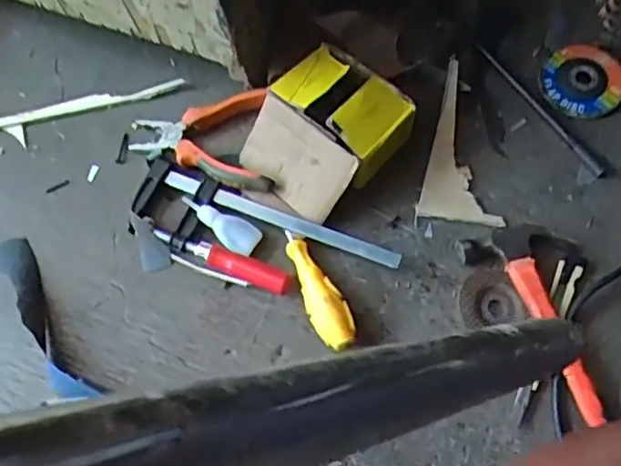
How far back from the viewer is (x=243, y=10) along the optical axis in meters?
0.544

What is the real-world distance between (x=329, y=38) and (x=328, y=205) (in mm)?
171

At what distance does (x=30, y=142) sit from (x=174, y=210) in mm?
179

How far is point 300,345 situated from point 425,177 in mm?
194

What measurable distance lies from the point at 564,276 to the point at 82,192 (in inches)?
18.25

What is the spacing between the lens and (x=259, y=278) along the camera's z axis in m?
0.555

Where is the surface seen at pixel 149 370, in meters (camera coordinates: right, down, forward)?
(-0.140, 0.120, 0.546)

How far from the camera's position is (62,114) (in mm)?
638

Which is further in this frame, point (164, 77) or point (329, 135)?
point (164, 77)

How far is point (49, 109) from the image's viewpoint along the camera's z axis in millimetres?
641

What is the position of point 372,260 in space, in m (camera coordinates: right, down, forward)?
(0.056, 0.025, 0.564)

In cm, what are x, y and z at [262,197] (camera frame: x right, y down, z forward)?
(-4.5, -3.3, 58.5)

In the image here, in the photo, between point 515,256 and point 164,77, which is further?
point 164,77

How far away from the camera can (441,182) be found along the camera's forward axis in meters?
0.589

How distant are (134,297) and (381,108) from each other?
281 mm

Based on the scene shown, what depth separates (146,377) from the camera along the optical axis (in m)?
0.542

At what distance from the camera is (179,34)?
0.566 metres

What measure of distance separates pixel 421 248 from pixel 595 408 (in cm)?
19.4

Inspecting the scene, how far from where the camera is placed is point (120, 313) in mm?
566

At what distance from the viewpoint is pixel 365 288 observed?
1.868 feet

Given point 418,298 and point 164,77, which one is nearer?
point 418,298
